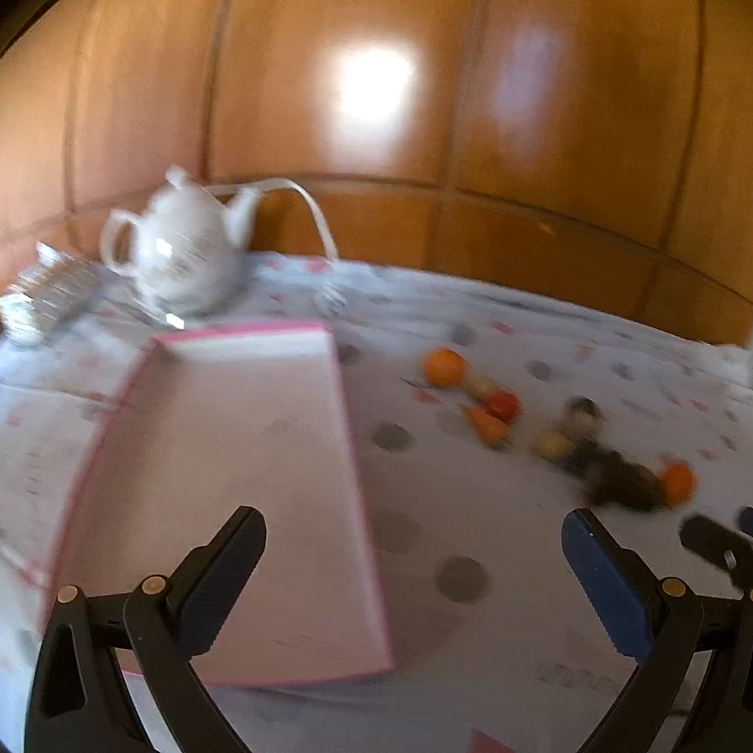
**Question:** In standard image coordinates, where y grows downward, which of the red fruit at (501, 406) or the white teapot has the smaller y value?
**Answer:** the white teapot

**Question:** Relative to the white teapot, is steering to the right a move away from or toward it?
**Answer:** away from

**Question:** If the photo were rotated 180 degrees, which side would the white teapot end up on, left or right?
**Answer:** right

